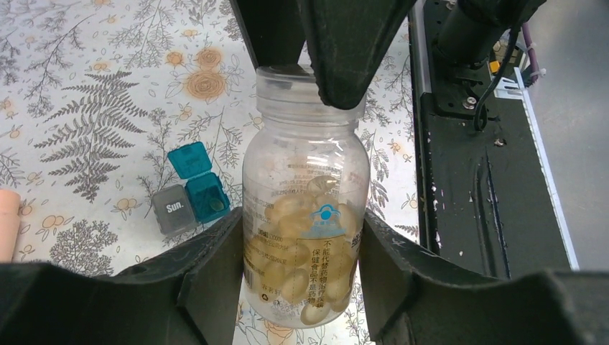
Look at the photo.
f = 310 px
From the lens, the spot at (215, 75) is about 350 millimeters away.
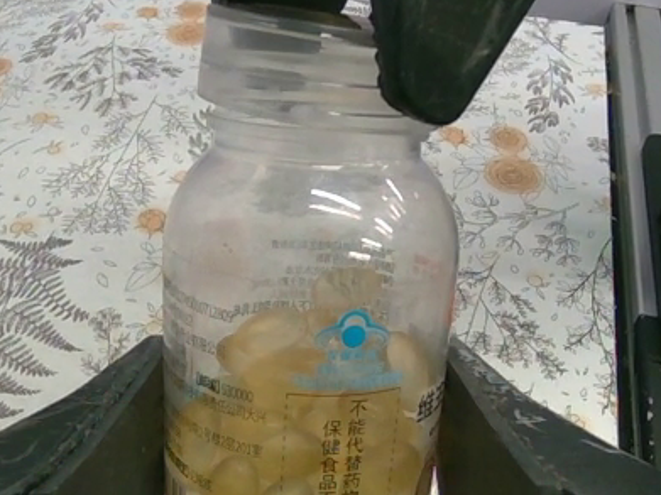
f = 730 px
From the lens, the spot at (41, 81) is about 561 millimeters away.
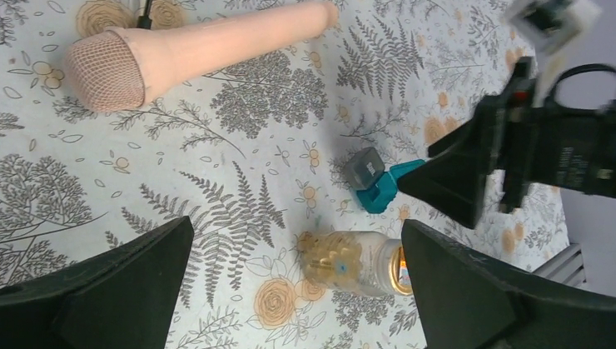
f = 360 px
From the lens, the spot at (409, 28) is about 449 millimeters away.
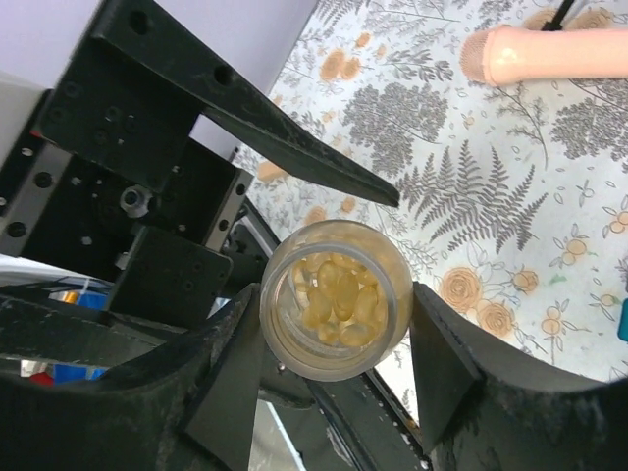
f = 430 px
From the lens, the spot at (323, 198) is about 522 millimeters away.
